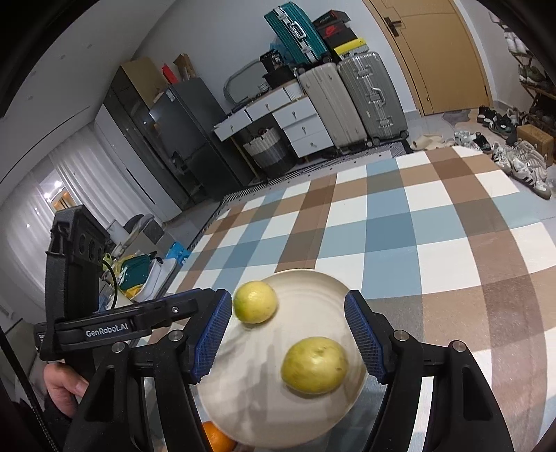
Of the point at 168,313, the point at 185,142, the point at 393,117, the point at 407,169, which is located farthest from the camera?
the point at 185,142

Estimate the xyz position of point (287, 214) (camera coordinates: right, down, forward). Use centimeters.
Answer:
(-0.2, -5.3, 41.3)

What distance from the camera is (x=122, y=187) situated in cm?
270.5

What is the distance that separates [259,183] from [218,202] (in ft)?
2.097

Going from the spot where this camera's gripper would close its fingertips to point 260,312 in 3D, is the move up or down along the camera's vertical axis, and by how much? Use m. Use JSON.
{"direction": "down", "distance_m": 0.039}

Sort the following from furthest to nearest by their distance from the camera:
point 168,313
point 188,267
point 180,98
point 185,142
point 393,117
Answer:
point 185,142
point 180,98
point 393,117
point 188,267
point 168,313

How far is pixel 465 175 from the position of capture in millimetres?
238

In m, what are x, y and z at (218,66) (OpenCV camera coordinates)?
(-0.758, -1.894, 1.651)

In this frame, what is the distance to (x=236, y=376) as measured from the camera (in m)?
0.201

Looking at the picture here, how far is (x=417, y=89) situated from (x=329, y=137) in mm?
1084

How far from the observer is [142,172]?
2.576 metres

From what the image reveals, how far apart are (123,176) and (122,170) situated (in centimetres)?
10.7

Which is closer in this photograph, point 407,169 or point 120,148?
point 407,169

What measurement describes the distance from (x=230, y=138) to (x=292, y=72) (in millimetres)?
897

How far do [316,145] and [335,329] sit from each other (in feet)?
5.780

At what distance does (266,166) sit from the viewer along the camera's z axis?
195.0 centimetres

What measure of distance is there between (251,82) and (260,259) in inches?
85.72

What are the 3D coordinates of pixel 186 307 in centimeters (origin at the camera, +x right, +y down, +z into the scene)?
(-7.8, 5.1, 14.6)

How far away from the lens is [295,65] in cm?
128.0

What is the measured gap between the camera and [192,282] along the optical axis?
1.349 feet

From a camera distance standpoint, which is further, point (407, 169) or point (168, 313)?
point (407, 169)

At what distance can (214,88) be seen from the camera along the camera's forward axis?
187.0 cm

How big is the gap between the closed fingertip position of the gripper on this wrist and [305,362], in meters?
0.051

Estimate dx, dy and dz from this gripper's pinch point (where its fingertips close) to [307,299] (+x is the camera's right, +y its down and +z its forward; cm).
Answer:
(2.0, 2.9, 10.3)

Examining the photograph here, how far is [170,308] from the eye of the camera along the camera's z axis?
0.438ft

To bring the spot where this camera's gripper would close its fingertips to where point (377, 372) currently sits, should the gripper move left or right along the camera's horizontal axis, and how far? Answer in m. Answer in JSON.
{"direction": "right", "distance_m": 0.033}
